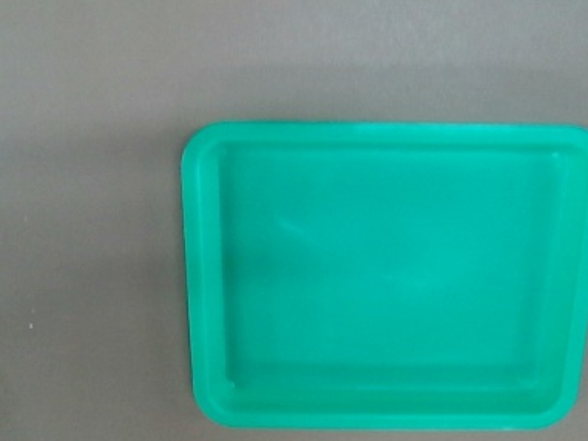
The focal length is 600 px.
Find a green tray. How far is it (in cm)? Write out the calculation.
Position in the image: (391, 275)
Opposite edges: (395, 124), (395, 427)
Apparent size = 427 − 124 = 303 px
Real size ≈ 26.1 cm
Distance = focal length × real size / apparent size = 600 × 26.1 / 303 = 51.7 cm
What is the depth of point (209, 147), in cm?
46.0
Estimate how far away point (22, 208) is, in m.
0.500
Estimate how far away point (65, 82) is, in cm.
47.2
